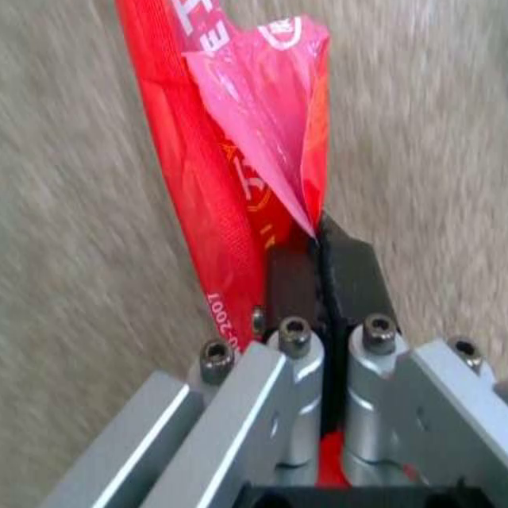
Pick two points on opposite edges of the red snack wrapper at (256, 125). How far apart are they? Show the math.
Actual size ≈ 6.0 cm
Edges: (157, 154), (328, 106)
Apparent size = √((328 − 157)² + (154 − 106)²) = 178 px
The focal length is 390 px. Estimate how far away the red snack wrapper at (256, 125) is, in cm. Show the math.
Distance = focal length × actual size / apparent size = 390 × 6.0 / 178 = 13.1 cm
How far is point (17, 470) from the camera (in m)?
0.135
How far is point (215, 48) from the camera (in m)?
0.130
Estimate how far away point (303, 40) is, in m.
0.130
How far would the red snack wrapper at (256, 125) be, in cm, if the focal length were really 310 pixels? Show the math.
Distance = focal length × actual size / apparent size = 310 × 6.0 / 178 = 10.4 cm
